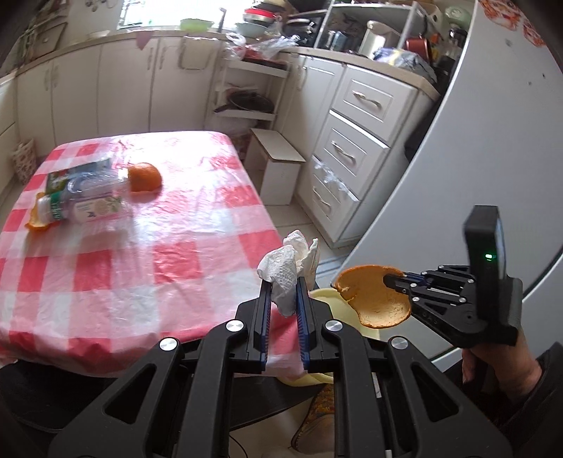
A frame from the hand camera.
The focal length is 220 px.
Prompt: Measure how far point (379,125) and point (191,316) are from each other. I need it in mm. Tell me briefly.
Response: Straight line: 714 millimetres.

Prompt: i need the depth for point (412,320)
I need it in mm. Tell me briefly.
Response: About 428 millimetres.

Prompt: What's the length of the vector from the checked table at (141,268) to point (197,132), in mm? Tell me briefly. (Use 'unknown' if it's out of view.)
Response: Best guess: 404 millimetres.

